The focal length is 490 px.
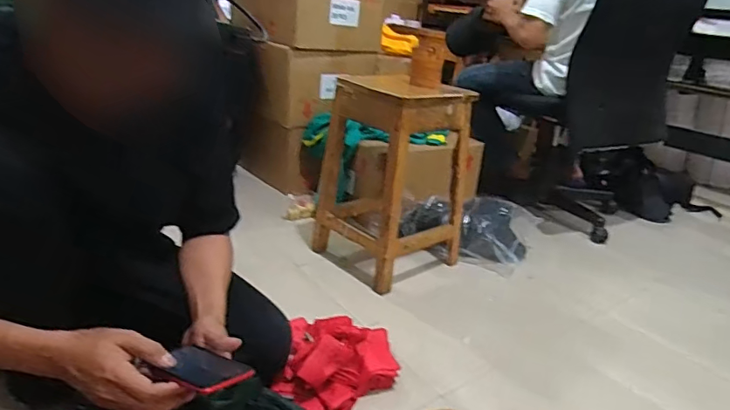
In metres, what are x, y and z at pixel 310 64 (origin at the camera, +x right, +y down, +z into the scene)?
(-0.200, -0.529, 1.916)

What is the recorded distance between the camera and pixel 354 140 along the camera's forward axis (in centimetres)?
176.9

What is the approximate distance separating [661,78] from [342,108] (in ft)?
4.249

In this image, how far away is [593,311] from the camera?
1391 millimetres

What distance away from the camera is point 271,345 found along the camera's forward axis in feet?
3.060

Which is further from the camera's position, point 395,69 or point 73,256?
point 395,69

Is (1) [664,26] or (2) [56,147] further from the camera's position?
(1) [664,26]

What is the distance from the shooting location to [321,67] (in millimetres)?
1950

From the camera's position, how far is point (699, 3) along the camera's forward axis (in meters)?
1.679

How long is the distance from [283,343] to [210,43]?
1.790ft

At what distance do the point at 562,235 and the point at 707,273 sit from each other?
2.058 ft

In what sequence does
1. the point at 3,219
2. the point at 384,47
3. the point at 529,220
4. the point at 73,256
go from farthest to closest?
the point at 384,47, the point at 529,220, the point at 73,256, the point at 3,219

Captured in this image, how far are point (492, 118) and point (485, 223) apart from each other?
2.606 ft

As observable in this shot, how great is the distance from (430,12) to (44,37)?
2.050 meters

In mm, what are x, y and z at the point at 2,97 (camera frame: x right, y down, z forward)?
(-464, -138, 682)

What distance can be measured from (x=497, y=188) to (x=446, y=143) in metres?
0.487

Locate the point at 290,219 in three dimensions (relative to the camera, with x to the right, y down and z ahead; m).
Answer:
(-0.257, 0.053, 1.761)

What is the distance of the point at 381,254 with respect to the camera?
50.34 inches

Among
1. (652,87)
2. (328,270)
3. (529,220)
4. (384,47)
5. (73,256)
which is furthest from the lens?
(384,47)

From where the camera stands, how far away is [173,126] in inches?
34.47

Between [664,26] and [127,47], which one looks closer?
[127,47]

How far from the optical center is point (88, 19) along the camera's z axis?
2.234 feet

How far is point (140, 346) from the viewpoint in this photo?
608mm
